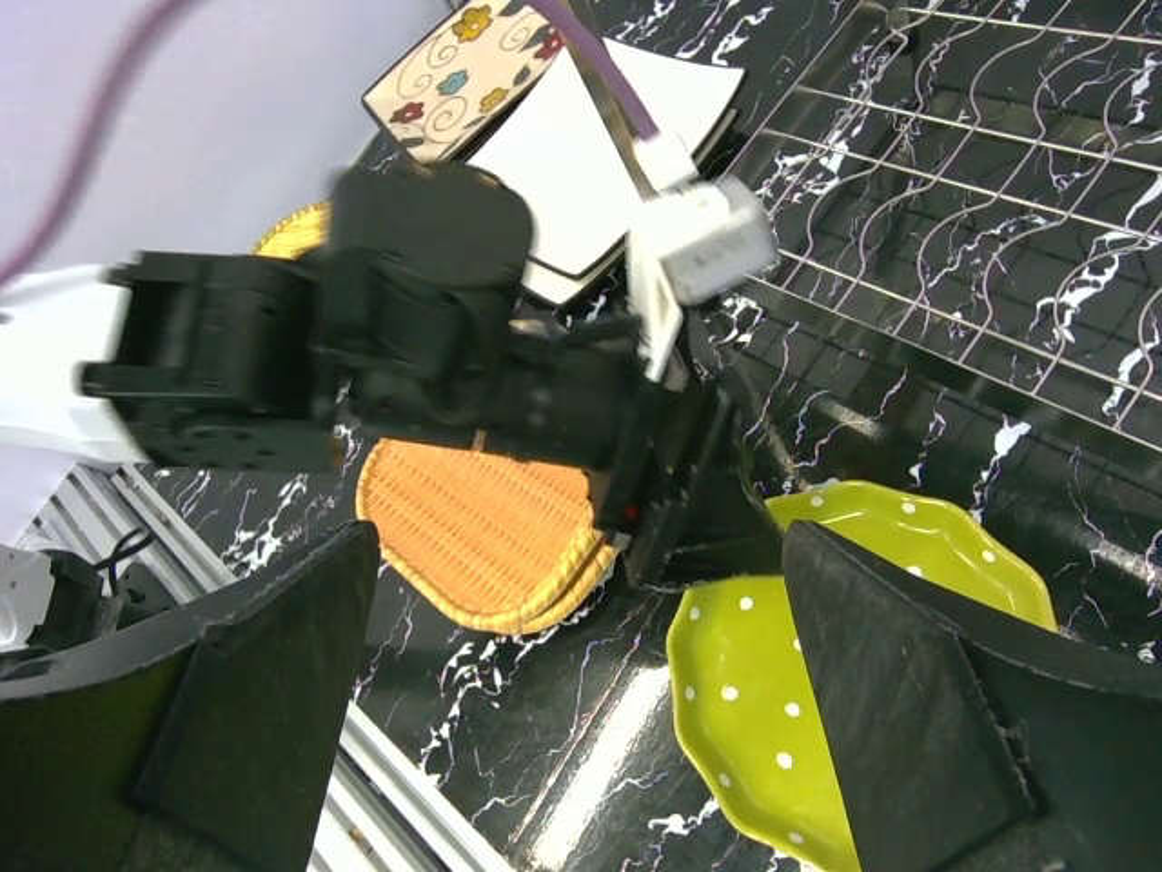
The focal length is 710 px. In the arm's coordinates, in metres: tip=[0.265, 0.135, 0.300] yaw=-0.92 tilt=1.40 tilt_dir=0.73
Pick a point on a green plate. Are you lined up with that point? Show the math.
Green plate: at (748, 727)
Where the gripper would land if lowered straight down: (804, 719)
Gap right in the picture: about -0.029 m
Gap up in the picture: about -0.003 m
Picture right, in the arm's axes = (cos(yaw), sin(yaw)) = (cos(-0.92), sin(-0.92)) = (0.606, -0.796)
Picture up, in the arm's axes = (-sin(yaw), cos(yaw)) = (0.796, 0.606)
Move = gap right * picture right + gap up * picture up = -0.029 * (0.606, -0.796) + (-0.003) * (0.796, 0.606) = (-0.020, 0.021) m
Goal = tip + move = (0.265, 0.135) + (-0.020, 0.021) = (0.245, 0.156) m
Length of the move = sqrt((-0.020)^2 + 0.021^2) = 0.029 m
Lined up (within 0.02 m)? 0.029 >= 0.02, so no
